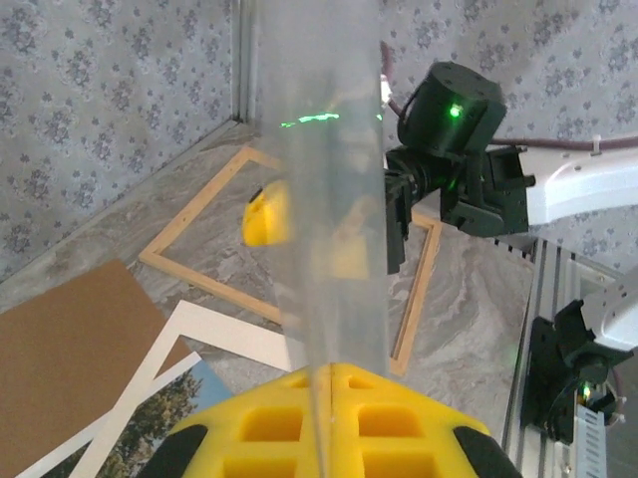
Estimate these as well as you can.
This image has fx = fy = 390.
In terms of distance to the camera, between the point at (294, 378) and the point at (253, 360) the larger belongs to the point at (253, 360).
Of the white mat @ (229, 334) and the point at (207, 131), nearest the camera position is the white mat @ (229, 334).
The distance between the camera and the brown backing board @ (70, 349) comes out to 50.6 cm.
Looking through the camera, the point at (403, 83) is about 74.6 cm away.
Measured from the camera, the point at (46, 214) is 58.6 cm away.
The point at (492, 132) has a depth from the camera of 32.6 cm.
The camera sees the point at (610, 106) at a depth of 61.5 cm.
Measured in 3D, the distance from the point at (46, 214) to the white mat @ (229, 334) is 33.5 cm.
